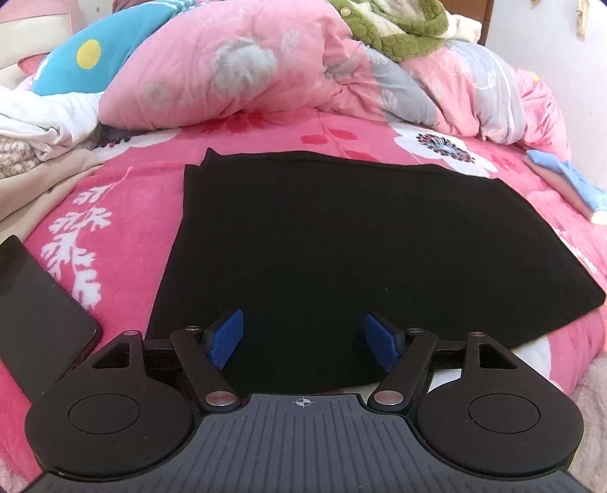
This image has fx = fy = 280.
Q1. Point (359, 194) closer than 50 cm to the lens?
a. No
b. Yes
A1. b

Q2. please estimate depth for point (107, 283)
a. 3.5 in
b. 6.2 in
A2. b

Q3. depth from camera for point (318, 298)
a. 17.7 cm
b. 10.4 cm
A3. a

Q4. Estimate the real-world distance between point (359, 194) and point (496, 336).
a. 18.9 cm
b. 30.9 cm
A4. a

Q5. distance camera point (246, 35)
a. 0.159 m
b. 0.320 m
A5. b

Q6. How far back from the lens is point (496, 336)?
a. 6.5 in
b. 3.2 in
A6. a

